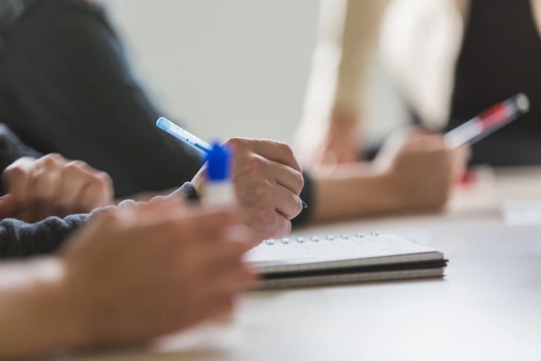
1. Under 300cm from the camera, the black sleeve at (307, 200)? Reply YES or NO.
YES.
